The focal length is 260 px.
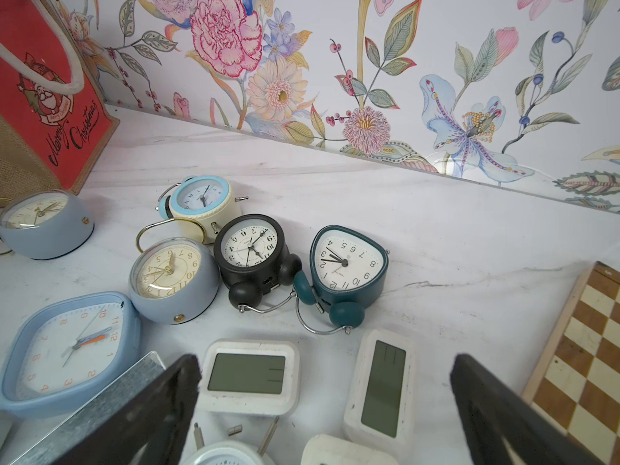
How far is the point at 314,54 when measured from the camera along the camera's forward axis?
17.04 inches

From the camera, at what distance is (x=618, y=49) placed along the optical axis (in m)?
0.289

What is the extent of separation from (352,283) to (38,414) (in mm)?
278

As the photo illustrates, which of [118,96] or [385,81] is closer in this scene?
[385,81]

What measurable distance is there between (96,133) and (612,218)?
910 millimetres

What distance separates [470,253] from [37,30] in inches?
27.72

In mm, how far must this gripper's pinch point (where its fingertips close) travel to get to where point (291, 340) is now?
199

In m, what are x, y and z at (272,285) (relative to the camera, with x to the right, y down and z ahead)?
(-0.042, 0.057, 0.310)

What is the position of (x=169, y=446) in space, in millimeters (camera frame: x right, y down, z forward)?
(-42, 60, 84)

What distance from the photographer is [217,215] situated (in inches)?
13.40

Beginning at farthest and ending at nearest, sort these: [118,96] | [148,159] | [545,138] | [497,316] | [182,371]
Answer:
[118,96] → [148,159] → [545,138] → [497,316] → [182,371]

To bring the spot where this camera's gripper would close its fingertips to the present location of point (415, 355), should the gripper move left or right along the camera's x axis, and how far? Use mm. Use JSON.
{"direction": "right", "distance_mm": 92}

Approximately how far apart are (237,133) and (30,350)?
0.426 meters

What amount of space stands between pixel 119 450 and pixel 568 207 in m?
0.551

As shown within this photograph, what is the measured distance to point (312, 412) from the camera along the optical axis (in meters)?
0.243

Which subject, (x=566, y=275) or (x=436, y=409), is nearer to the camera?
(x=436, y=409)

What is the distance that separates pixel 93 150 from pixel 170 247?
0.371 meters

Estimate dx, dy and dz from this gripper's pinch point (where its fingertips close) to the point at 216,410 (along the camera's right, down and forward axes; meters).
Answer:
(-0.083, 0.091, 0.130)

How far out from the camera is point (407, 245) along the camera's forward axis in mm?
352

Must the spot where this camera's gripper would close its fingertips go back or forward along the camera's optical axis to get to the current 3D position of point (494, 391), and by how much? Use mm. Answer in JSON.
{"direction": "back", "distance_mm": 23}

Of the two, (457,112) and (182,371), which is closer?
(182,371)

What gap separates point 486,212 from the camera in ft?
1.248

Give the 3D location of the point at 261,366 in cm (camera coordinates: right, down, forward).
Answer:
(-4.3, 11.3, 24.3)

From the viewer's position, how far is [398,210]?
0.392 meters

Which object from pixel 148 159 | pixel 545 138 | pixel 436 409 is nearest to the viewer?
pixel 436 409

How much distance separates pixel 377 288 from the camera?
273 mm

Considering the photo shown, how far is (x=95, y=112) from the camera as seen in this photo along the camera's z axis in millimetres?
542
